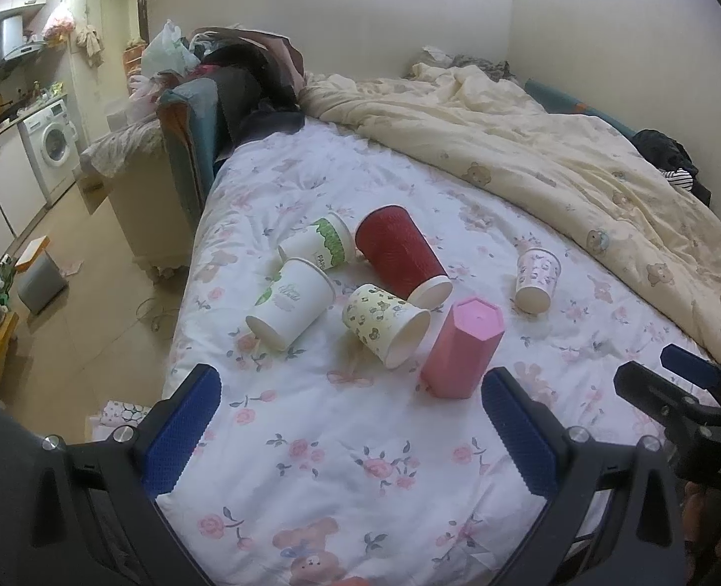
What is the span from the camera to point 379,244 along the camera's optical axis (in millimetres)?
371

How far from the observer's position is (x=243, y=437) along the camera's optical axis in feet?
0.76

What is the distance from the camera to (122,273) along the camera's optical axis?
1.00 metres

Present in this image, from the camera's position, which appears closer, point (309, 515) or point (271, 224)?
point (309, 515)

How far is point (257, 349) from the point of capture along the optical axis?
1.015 ft

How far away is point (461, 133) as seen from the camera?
61.6 cm

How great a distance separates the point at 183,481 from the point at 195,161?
0.52 m

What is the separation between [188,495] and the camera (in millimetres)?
171

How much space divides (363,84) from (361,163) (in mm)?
821

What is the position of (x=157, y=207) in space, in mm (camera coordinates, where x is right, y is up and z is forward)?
(-579, 240, 716)

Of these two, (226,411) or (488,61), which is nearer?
(226,411)

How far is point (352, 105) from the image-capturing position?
0.78m

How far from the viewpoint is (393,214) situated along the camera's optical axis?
37.9 cm

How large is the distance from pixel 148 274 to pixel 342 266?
948 millimetres

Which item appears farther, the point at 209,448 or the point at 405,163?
the point at 405,163

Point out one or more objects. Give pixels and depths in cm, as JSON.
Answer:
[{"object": "floral bedsheet", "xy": [348, 457], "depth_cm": 23.9}, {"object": "faceted pink plastic cup", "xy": [462, 348], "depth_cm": 25.0}]

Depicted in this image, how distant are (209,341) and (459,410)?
0.27 m

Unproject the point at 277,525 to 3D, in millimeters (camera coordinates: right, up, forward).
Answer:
(-62, -182, 182)
